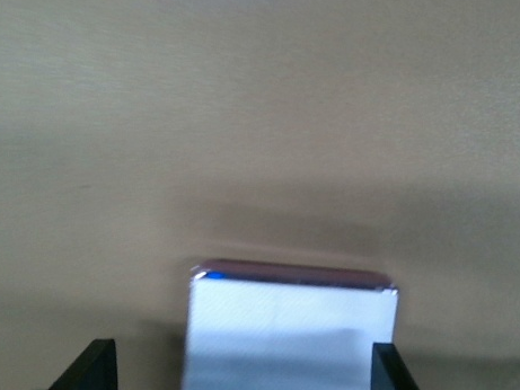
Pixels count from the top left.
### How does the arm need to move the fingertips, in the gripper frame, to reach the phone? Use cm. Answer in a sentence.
Relative to the jaws and in their own frame, the phone is 1.2 centimeters right, 0.9 centimeters up and 0.4 centimeters back.

